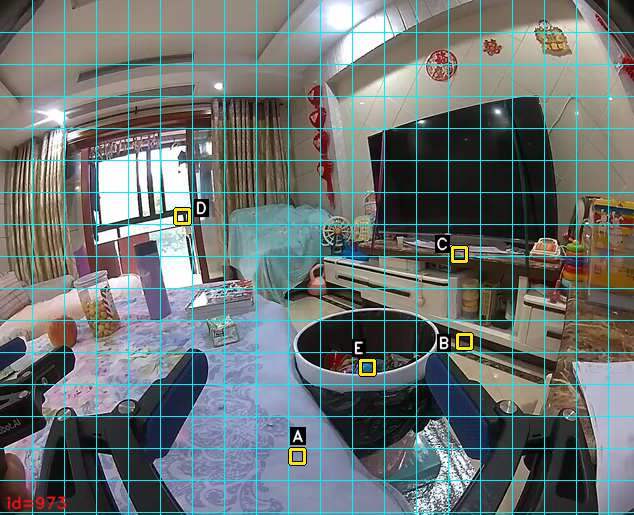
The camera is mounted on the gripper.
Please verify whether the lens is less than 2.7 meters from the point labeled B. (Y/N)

Y

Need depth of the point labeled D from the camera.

I'd estimate 3.569 meters.

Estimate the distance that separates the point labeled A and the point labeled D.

Just about 4.029 meters.

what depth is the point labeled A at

Somewhere near 0.172 meters.

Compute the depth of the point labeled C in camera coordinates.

It's about 1.171 meters away.

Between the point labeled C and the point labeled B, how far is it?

They're about 0.444 meters apart.

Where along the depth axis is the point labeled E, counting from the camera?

That's 0.340 meters.

